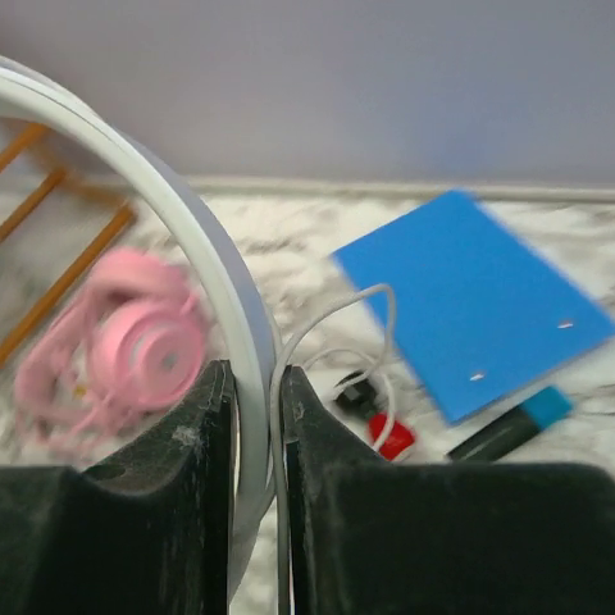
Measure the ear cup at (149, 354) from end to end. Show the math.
True size ≈ 10.6 cm
Edge pixels: (90, 350), (204, 359)
Size in the image = sqrt((204 - 90)^2 + (359 - 350)^2) = 114 px
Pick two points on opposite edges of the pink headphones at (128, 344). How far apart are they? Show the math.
True size ≈ 22.6 cm
Edge pixels: (53, 445), (183, 272)
Size in the image = sqrt((183 - 53)^2 + (445 - 272)^2) = 216 px
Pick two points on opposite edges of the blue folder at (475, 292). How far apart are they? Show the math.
True size ≈ 16.0 cm
Edge pixels: (397, 346), (534, 252)
Size in the image = sqrt((534 - 397)^2 + (346 - 252)^2) = 166 px
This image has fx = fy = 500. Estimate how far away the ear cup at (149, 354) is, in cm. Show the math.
Depth = focal length * true size / size in the image = 500 * 10.6 / 114 = 46.5 cm
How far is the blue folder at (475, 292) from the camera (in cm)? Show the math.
Depth = focal length * true size / size in the image = 500 * 16.0 / 166 = 48.2 cm
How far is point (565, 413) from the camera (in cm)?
39.4
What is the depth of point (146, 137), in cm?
62.8
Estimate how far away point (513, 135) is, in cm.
48.8
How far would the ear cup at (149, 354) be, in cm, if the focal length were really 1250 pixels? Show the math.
Depth = focal length * true size / size in the image = 1250 * 10.6 / 114 = 116.2 cm
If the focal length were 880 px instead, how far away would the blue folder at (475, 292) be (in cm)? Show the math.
Depth = focal length * true size / size in the image = 880 * 16.0 / 166 = 84.8 cm
